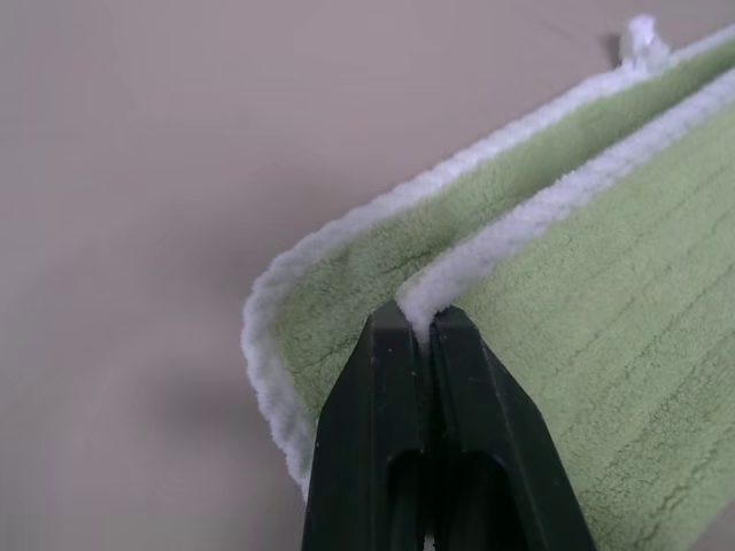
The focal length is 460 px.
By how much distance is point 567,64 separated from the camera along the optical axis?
0.165m

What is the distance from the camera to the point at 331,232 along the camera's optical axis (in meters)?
0.116

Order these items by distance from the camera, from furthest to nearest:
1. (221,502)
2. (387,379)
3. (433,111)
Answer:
(433,111) → (221,502) → (387,379)

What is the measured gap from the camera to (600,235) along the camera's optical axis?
4.53 inches

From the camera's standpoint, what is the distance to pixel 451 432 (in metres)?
0.061

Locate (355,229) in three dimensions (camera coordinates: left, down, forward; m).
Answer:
(0.003, -0.012, 0.115)

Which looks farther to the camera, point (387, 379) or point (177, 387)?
point (177, 387)

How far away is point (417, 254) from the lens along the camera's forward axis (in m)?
0.112

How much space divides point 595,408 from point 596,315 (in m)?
0.022

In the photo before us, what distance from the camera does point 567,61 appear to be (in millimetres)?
166

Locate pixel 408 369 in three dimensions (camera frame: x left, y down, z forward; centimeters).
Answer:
(-0.6, 1.4, 6.9)

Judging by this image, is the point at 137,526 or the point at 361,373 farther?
the point at 137,526

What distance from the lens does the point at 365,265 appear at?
10.9 cm

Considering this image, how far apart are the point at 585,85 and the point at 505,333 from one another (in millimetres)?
107

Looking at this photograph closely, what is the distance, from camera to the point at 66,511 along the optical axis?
9.3cm

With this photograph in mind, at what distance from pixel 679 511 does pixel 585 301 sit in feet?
0.151

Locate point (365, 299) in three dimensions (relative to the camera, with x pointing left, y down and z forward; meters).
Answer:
(0.000, 0.005, 0.105)

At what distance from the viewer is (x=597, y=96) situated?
149 millimetres

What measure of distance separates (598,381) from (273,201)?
91 millimetres

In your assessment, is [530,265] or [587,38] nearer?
[530,265]

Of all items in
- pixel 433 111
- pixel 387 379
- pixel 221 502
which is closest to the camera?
pixel 387 379

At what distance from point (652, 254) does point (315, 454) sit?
10.2 centimetres

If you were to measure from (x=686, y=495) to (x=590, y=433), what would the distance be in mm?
21
